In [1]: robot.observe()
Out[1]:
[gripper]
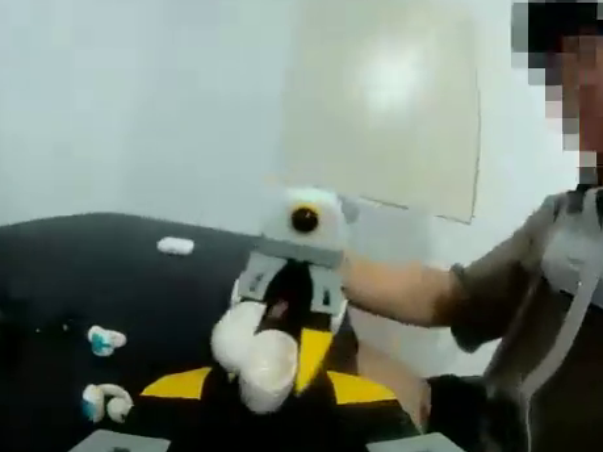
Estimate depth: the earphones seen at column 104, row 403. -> 0.088 meters.
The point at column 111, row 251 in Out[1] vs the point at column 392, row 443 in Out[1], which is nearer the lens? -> The point at column 392, row 443 in Out[1].
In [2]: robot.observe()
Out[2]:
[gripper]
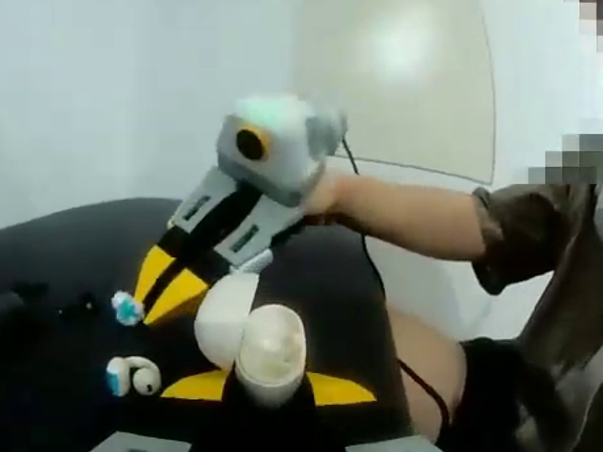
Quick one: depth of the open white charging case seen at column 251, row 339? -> 0.090 meters.
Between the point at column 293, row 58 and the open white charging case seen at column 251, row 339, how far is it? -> 0.729 meters.
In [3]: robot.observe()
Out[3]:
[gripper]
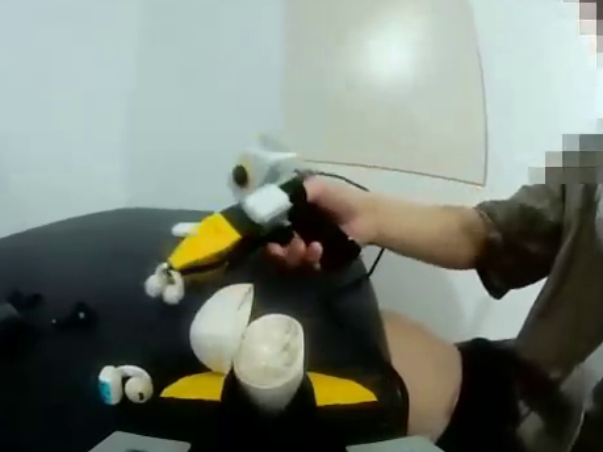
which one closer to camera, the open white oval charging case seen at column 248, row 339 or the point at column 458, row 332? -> The open white oval charging case seen at column 248, row 339.
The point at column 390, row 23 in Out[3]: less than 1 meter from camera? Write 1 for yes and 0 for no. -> 1
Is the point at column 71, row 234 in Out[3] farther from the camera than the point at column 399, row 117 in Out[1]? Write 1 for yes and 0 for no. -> 0
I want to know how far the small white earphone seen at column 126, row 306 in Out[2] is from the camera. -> 0.141 meters.
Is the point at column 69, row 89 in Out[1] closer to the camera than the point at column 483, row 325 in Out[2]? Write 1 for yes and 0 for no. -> 1
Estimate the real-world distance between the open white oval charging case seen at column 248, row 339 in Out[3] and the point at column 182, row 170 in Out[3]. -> 0.727 meters.
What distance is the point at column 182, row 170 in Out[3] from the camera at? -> 0.720 meters.
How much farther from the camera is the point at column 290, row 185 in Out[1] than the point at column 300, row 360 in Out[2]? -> 0.629 meters.
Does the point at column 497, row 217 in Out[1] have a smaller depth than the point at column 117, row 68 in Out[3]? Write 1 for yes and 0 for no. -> 0
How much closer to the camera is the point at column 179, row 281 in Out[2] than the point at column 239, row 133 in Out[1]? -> 0.543 meters.
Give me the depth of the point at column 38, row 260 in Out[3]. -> 0.236 meters.
